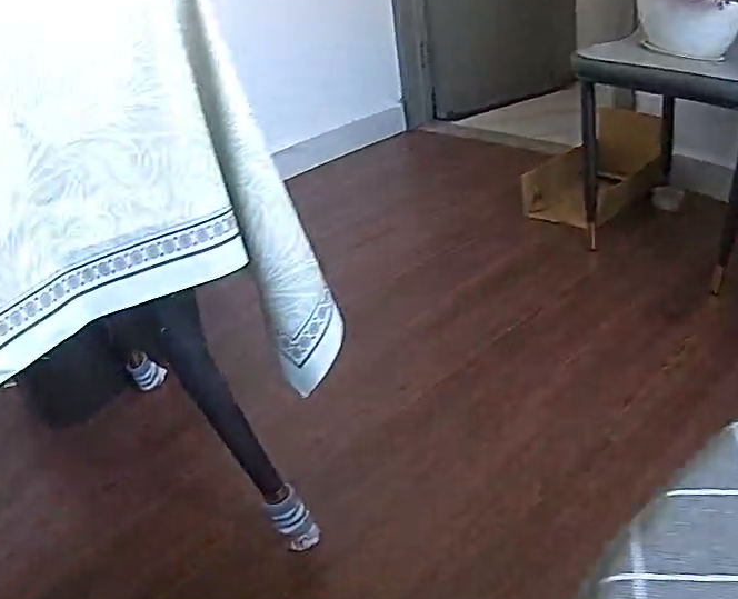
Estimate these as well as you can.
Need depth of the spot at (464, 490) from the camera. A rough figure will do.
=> approximately 893 millimeters
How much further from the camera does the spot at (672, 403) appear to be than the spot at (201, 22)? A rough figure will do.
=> approximately 468 millimeters
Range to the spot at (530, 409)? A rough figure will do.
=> approximately 1015 millimeters
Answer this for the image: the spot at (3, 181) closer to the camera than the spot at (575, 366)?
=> yep
